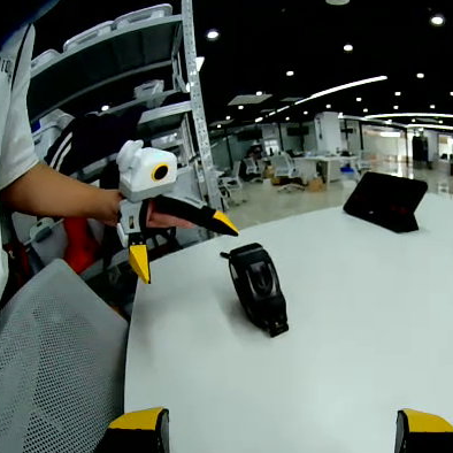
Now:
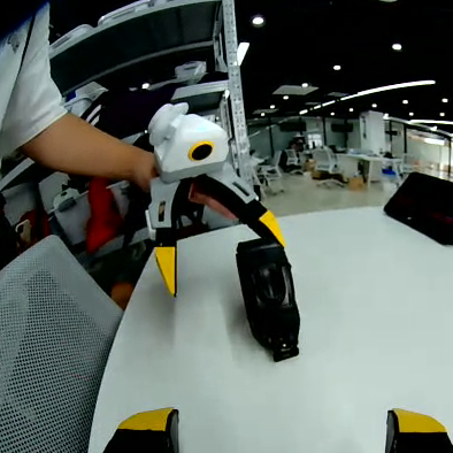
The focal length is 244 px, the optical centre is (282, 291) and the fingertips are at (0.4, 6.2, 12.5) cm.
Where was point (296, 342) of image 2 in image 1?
[286, 320]
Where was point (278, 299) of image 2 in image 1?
[268, 289]
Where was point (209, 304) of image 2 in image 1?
[207, 303]
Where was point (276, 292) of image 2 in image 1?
[267, 283]
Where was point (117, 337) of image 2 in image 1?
[130, 344]
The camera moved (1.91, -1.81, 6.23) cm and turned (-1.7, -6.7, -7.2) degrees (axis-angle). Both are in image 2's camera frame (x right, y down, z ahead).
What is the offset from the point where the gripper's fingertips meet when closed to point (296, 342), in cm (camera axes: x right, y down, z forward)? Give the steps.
In image 1: (286, 320)
Lens distortion: small
With the camera's turn undone = (286, 320) rotated by (1.7, 6.7, 7.2) degrees = (311, 315)
Disparity in y = 315 - 342 = -27 px
Pixels from centre = 315 - 291 = 24 px
Depth = (focal length · move down - pixels from centre · move ahead) / disparity = (244 · (-1.81) - 24 · 6.23) / (-27) = (-441.64 - 149.52) / (-27) = -591.16 / (-27) = 21.9 cm
Right of the camera = (x - centre x) · depth / focal length = (296 - 282) · 21.9 / 244 = 1.3 cm
Down from the camera = (y - centre y) · depth / focal length = (342 - 291) · 21.9 / 244 = 4.6 cm
From the fingertips = (right, down, depth) - fingertips = (1.3, 4.6, 21.9) - (0.4, 6.2, 12.5) = (0.9, -1.6, 9.4) cm
Between the fingers? no
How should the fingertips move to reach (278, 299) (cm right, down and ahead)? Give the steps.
In image 1: (268, 289)
Lens distortion: too large to triangulate
Estimated depth ≈ 20.0 cm
Right of the camera = (x - centre x) · depth / focal length = (278 - 282) · 20.0 / 244 = -0.3 cm
Down from the camera = (y - centre y) · depth / focal length = (299 - 291) · 20.0 / 244 = 0.7 cm
From the fingertips = (right, down, depth) - fingertips = (-0.3, 0.7, 20.0) - (0.4, 6.2, 12.5) = (-0.7, -5.5, 7.5) cm
Between the fingers? no
